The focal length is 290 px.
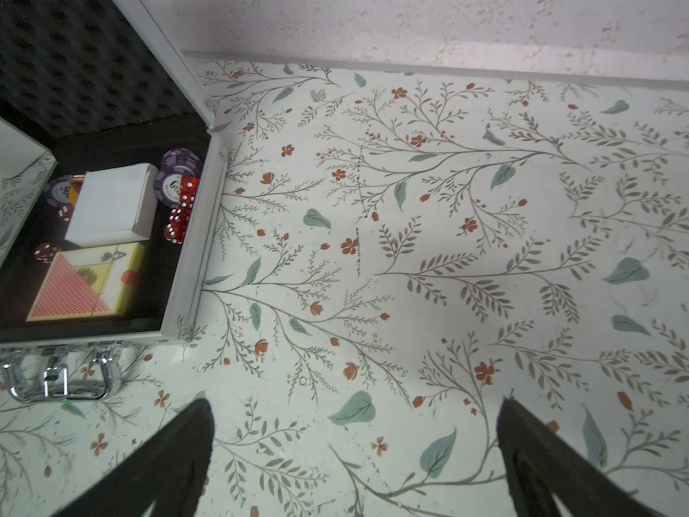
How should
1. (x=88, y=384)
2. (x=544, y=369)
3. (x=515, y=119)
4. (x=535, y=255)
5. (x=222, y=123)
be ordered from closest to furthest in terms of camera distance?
(x=544, y=369) → (x=535, y=255) → (x=88, y=384) → (x=515, y=119) → (x=222, y=123)

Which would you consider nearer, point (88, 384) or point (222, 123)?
point (88, 384)

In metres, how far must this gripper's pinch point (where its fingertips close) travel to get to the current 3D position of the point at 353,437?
0.129

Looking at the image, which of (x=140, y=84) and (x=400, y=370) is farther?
(x=140, y=84)

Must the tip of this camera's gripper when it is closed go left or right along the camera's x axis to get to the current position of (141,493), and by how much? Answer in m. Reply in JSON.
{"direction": "left", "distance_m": 0.050}

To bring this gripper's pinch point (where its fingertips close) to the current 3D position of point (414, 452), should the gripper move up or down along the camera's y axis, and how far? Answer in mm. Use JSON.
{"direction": "down", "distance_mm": 72}

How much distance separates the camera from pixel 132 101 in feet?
1.065

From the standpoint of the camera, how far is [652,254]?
8.39 inches

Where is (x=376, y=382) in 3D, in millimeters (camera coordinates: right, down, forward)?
(24, 87, 217)

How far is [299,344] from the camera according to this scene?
0.241 meters

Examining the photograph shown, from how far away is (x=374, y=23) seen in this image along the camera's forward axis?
14.34 inches

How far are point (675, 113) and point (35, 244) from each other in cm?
67.3

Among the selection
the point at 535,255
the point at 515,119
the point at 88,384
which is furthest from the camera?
the point at 515,119

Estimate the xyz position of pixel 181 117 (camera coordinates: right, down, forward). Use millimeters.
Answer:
(-185, -150, 336)

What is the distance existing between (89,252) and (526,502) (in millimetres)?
388

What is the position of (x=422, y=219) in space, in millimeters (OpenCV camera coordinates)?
(73, -34, 265)

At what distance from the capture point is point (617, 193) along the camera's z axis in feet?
0.779

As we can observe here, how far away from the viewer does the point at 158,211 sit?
321mm

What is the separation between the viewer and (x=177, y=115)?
33.7 cm

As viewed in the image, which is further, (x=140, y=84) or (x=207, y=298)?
(x=140, y=84)

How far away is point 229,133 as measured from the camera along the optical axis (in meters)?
0.372

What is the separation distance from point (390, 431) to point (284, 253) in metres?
0.166

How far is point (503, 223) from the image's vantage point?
0.814 feet

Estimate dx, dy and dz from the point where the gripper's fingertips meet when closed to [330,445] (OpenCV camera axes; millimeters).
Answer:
(-14, 74, 110)

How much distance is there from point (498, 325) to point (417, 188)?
0.136 meters

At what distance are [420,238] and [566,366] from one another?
138 millimetres

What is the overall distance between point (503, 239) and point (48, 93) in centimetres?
47.6
